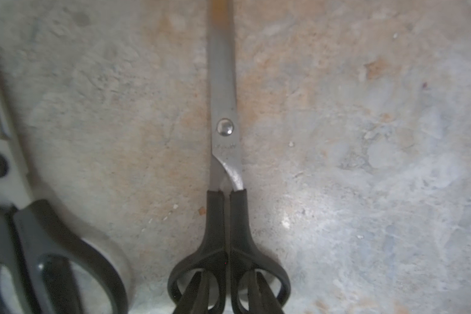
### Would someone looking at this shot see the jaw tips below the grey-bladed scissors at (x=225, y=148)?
yep

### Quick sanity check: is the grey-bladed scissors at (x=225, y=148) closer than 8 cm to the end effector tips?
yep

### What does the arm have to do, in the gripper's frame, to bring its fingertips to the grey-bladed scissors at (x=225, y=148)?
0.3 cm left, 5.4 cm up, 1.3 cm forward

